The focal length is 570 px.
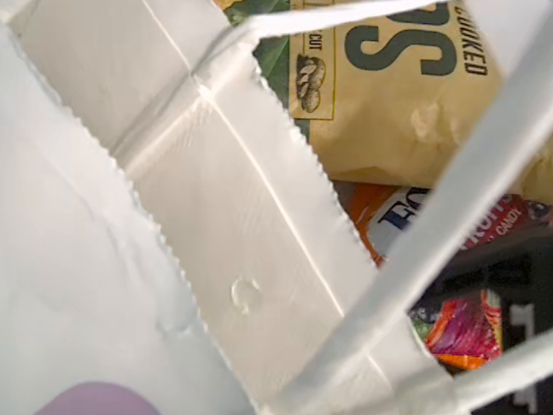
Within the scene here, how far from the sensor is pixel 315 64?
26.4cm

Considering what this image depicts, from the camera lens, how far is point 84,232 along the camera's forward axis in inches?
3.25

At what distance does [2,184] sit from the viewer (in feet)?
0.26

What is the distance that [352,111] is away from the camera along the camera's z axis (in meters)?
0.27

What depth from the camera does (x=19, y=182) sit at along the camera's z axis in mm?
80

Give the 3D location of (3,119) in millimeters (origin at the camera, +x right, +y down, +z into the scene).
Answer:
(-38, -11, 79)

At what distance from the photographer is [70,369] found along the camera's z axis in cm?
8.6

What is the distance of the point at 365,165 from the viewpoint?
275 millimetres

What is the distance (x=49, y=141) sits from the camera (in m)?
0.08

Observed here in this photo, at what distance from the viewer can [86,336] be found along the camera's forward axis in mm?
86
